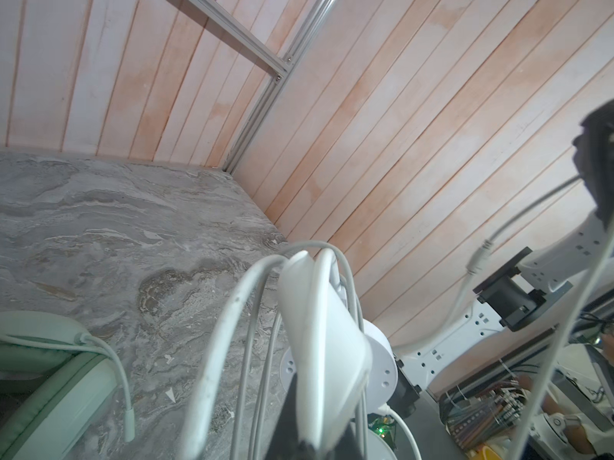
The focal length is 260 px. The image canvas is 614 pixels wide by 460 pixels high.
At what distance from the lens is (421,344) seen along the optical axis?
48.0 centimetres

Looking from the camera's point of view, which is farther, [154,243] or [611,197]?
[154,243]

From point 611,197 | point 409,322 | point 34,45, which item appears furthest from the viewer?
point 409,322

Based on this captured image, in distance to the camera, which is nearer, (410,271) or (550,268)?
(550,268)

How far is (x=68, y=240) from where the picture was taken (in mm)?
415

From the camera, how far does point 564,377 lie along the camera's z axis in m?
0.62

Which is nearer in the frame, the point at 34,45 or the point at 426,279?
the point at 34,45

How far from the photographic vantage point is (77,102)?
0.52 meters

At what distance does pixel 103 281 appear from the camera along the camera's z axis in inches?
15.94

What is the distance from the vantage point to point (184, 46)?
1.978 feet

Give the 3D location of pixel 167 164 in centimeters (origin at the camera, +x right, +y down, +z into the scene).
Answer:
(-39.9, -17.3, 75.0)

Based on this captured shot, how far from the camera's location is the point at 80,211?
1.523 ft

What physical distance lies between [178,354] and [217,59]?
65.6 cm

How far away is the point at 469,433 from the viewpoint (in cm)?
65.6

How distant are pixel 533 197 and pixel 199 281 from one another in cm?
81.7

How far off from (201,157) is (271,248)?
0.38 m

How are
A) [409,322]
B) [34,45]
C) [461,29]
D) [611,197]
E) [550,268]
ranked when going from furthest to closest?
1. [409,322]
2. [461,29]
3. [34,45]
4. [550,268]
5. [611,197]

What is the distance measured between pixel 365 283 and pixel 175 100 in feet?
2.40

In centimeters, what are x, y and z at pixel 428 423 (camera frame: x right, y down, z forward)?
(32.3, 47.9, 66.4)

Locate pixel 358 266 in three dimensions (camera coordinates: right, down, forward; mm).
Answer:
(170, 116, 851)

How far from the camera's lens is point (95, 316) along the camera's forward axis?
14.38 inches

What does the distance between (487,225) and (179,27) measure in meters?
0.87

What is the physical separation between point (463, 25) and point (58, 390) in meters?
0.97
